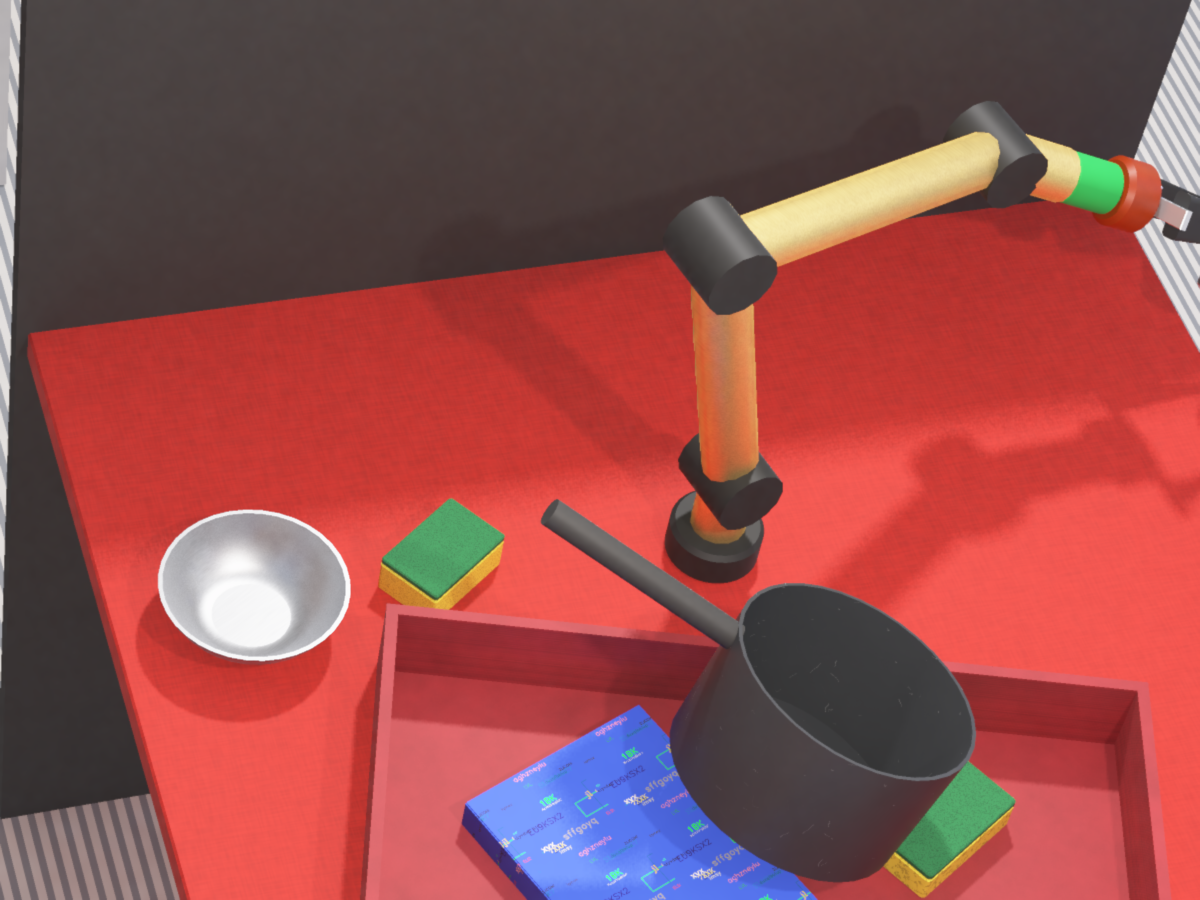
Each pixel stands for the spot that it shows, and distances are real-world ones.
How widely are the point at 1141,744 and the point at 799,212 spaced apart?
499 mm

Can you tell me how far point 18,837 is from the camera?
11.317ft

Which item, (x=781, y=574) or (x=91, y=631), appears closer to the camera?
(x=781, y=574)

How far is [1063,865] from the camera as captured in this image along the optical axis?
273.1 centimetres

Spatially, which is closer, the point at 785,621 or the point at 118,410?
the point at 785,621

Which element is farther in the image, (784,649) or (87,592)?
(87,592)

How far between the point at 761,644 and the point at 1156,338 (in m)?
0.62

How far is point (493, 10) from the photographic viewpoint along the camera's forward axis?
2.81 m

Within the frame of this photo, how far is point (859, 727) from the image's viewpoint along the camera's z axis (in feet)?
8.94

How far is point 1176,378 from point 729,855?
70.3cm

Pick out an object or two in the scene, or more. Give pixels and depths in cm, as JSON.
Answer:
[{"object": "sponge", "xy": [441, 558], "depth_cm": 279.6}, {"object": "pot", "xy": [827, 692], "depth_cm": 272.5}]

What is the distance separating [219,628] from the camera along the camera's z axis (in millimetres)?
2760

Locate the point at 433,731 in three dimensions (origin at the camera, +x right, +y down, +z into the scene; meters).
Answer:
(-0.129, 0.217, 2.726)

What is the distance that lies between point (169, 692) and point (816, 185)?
77.3 centimetres

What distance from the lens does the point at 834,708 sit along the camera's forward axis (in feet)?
8.95

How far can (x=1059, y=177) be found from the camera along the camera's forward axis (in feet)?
9.38

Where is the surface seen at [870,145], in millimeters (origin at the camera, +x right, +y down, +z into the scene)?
(236, -266, 3085)

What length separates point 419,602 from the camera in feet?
9.15
